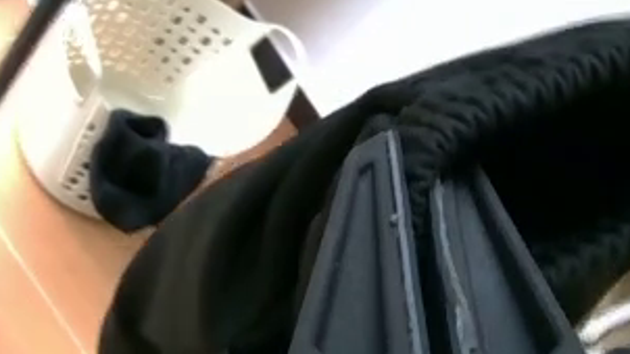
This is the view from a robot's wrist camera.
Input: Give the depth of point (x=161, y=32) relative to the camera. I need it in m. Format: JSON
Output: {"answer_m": 1.348}
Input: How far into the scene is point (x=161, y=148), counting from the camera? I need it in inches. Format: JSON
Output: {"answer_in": 41.6}
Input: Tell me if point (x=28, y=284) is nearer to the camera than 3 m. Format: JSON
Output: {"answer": true}
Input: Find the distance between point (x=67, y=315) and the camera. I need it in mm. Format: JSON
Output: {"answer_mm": 1185}
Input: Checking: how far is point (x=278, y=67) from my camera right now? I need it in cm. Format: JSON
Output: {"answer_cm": 134.8}
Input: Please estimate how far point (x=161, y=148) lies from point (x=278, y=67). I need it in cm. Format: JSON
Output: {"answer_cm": 37.6}
